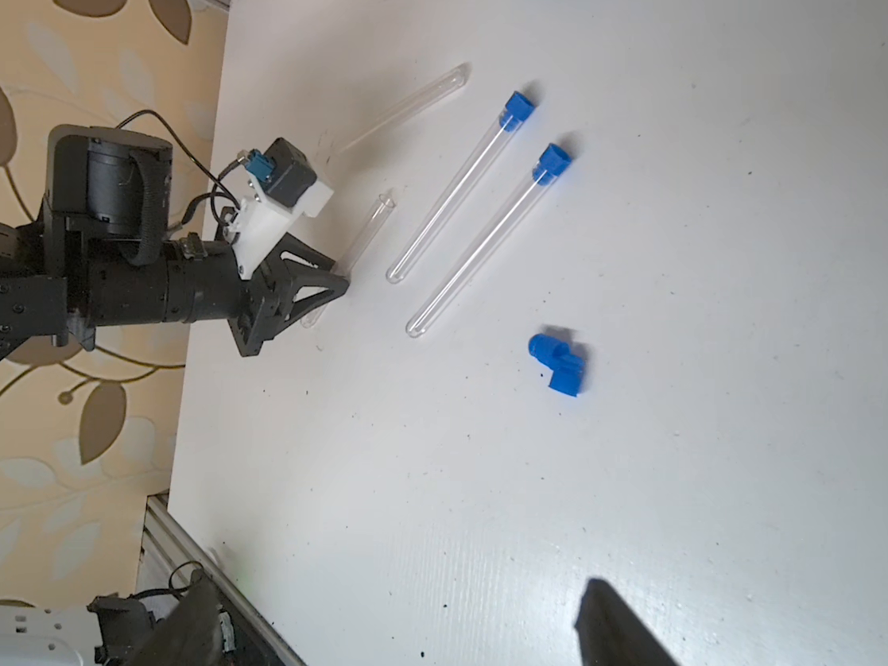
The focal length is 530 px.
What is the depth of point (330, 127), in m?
0.52
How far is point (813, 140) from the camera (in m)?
0.23
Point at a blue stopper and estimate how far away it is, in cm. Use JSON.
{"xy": [519, 108], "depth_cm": 33.9}
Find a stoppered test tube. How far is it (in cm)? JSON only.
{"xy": [556, 160], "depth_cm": 31.3}
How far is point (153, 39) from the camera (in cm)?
73.5
